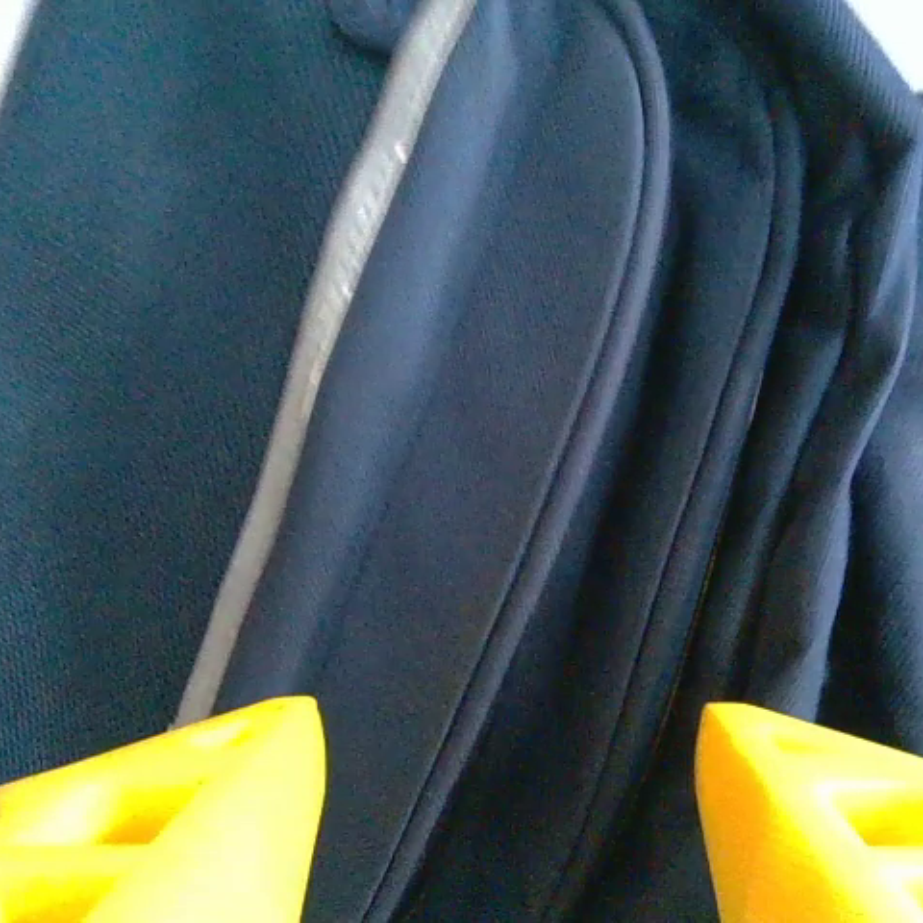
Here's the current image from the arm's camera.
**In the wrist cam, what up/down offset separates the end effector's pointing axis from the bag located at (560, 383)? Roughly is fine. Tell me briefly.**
It's 0.02 m up.

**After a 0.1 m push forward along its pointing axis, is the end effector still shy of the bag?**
no

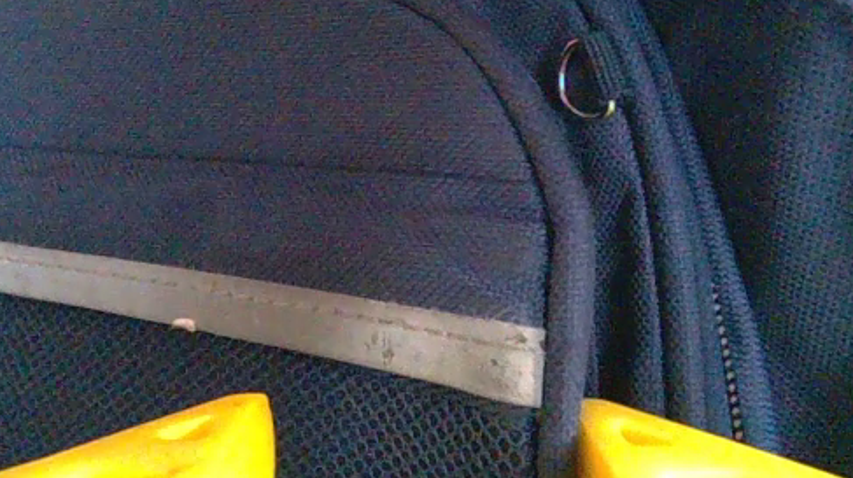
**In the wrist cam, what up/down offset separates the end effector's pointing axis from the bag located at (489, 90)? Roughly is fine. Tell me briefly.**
It's 0.04 m up.

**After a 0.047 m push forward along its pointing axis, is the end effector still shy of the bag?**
no

